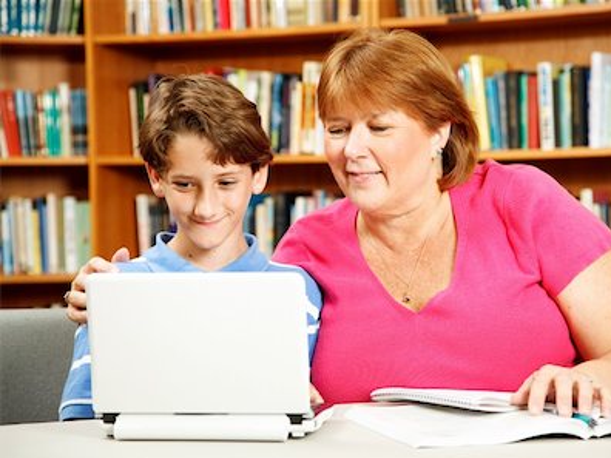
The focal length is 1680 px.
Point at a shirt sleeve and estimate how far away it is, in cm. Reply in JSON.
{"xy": [553, 229], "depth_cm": 254.5}
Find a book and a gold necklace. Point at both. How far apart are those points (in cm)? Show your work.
Book: at (448, 398), depth ≈ 218.3 cm
Gold necklace: at (414, 269), depth ≈ 262.4 cm
Gap in the image plane ≈ 16.1 cm
Depth gap = 262.4 − 218.3 = 44.1 cm
Straight-line distance = √(gap in the image plane² + depth gap²) = √(16.1² + 44.1²) = 46.9 cm
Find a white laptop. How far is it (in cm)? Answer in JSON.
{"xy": [201, 353], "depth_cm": 206.2}
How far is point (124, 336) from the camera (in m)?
2.070
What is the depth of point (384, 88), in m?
2.558
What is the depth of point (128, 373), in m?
2.083
